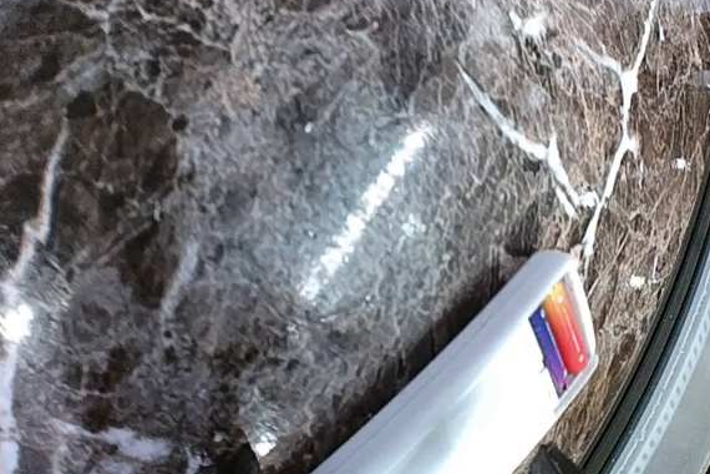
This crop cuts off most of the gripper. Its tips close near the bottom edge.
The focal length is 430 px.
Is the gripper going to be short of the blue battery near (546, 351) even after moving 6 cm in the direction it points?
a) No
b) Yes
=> a
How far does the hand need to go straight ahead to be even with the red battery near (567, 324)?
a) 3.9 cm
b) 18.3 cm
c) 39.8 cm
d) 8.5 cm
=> a
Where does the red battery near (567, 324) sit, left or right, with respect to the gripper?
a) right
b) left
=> a
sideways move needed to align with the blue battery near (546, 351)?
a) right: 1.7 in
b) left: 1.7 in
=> a
